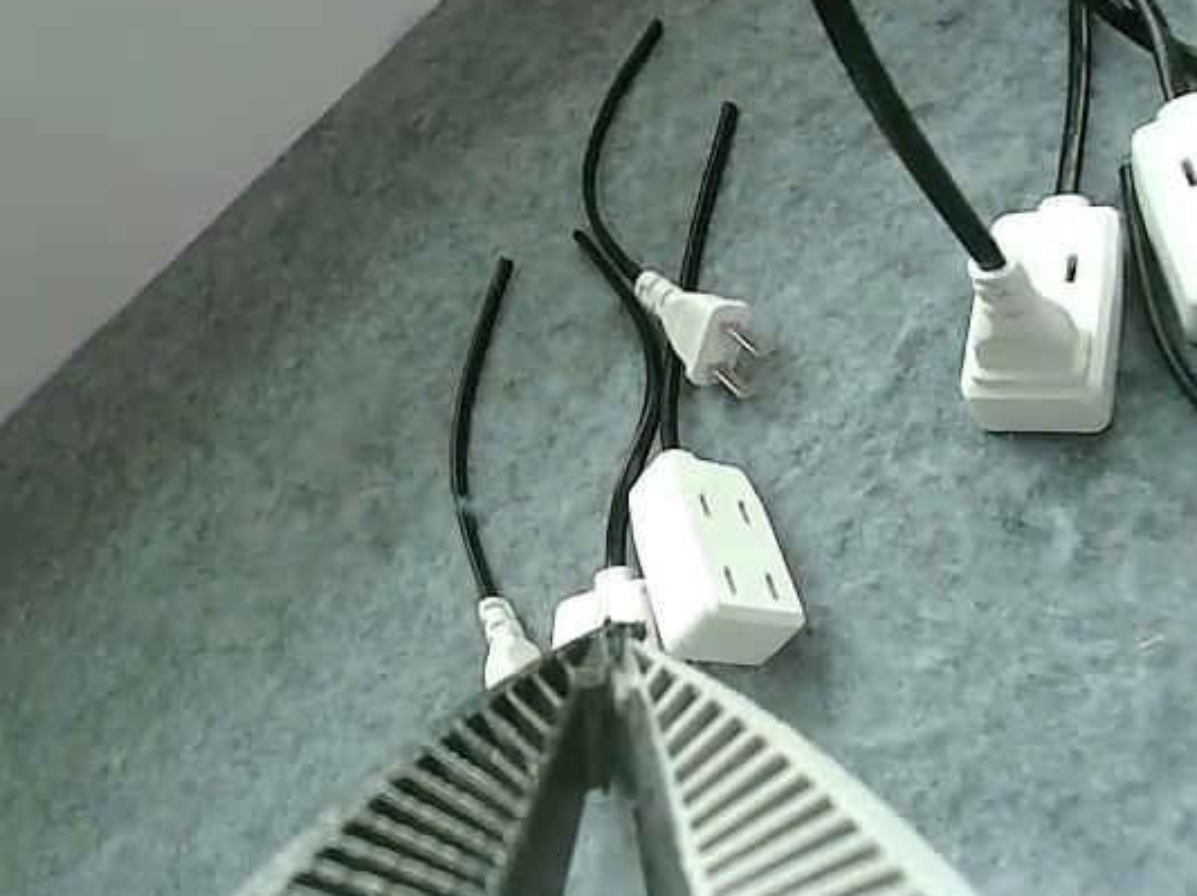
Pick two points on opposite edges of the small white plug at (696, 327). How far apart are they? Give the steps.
True span ≈ 2.1 cm
Endpoints: (683, 367), (708, 295)
Span in pixels = √((708 − 683)² + (367 − 295)²) = 76 px
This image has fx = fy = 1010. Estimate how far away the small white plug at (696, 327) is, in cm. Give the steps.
Distance = focal length × true span / span in pixels = 1010 × 2.1 / 76 = 27.9 cm
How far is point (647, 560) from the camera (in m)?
0.238
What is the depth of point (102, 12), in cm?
37.6
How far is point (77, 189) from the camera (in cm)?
41.6
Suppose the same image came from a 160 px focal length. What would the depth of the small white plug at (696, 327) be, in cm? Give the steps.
Distance = focal length × true span / span in pixels = 160 × 2.1 / 76 = 4.4 cm
